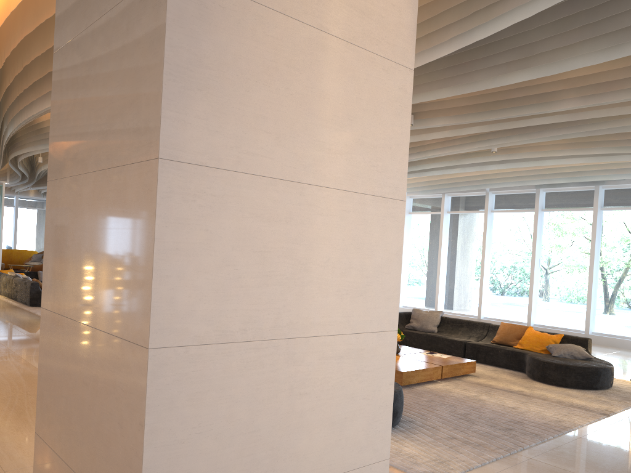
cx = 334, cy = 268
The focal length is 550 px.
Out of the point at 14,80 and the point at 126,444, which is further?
the point at 14,80

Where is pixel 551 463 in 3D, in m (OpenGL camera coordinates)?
(1.78, -1.60, -4.48)

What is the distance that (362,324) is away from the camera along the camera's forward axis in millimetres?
2472

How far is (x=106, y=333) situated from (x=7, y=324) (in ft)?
30.9

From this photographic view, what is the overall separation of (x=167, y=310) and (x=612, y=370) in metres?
7.17

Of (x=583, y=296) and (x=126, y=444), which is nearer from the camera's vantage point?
(x=126, y=444)

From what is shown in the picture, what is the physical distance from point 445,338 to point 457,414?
3538 millimetres

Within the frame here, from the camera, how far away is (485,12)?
4488mm

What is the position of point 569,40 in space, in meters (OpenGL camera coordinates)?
(2.16, 2.09, -5.02)

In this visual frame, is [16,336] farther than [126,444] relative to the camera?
Yes

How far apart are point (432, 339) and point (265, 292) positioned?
763 cm

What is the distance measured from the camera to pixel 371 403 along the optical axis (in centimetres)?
254

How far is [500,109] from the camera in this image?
7023mm

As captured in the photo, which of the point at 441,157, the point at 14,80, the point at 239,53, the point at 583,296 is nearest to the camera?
the point at 239,53

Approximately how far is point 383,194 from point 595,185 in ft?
36.8

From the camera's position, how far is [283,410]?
219cm

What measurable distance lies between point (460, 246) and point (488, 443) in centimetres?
1053

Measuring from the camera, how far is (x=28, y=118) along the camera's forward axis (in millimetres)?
9257

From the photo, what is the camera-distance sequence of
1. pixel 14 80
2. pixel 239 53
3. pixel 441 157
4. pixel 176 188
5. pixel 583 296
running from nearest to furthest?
pixel 176 188, pixel 239 53, pixel 14 80, pixel 441 157, pixel 583 296

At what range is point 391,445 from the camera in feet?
15.2

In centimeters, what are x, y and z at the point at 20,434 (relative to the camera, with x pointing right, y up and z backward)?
(-254, -135, -442)

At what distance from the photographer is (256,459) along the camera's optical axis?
211 centimetres

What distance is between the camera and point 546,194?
13.2 meters
